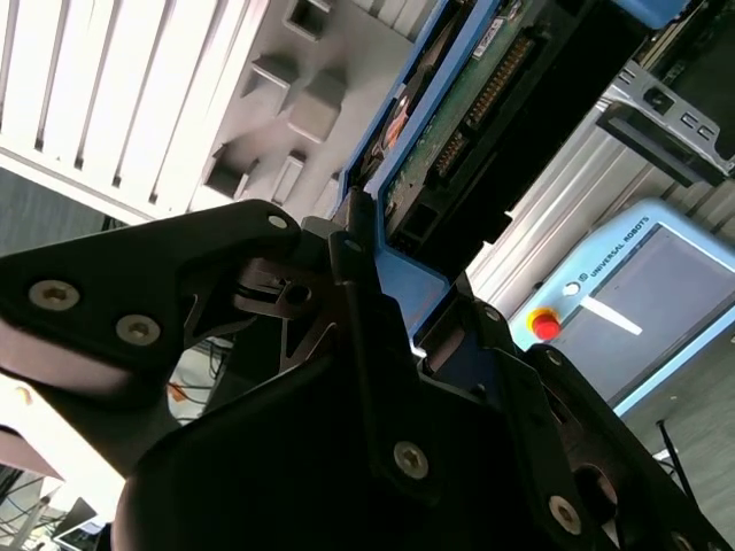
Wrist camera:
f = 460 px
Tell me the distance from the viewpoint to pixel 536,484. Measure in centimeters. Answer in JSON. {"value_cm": 7.5}
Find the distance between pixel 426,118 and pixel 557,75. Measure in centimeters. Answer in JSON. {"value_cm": 4.5}
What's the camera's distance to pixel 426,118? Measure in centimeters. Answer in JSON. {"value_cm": 14.7}
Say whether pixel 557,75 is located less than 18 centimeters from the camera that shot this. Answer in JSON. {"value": true}
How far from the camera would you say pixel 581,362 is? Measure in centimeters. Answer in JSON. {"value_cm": 55.5}
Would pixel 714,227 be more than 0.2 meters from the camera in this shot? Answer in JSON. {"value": true}
